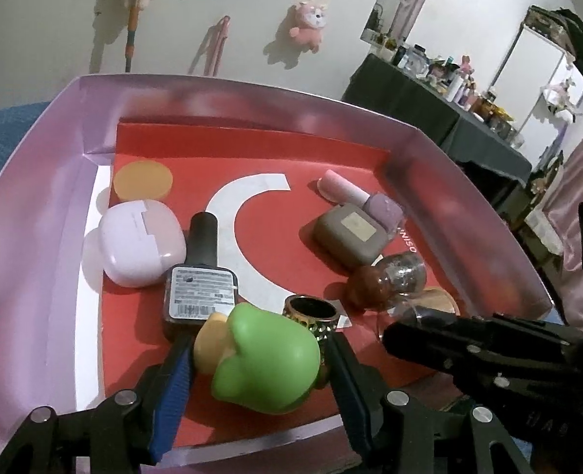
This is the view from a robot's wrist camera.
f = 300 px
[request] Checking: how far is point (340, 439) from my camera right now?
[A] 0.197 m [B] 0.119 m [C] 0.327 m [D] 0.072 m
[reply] B
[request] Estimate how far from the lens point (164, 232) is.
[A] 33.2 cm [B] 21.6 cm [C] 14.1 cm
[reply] C
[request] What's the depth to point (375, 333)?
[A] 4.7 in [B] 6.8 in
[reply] B
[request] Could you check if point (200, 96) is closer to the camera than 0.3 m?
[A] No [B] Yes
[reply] B
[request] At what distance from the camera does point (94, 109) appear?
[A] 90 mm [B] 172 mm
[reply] B
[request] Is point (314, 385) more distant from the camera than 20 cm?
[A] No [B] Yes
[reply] A
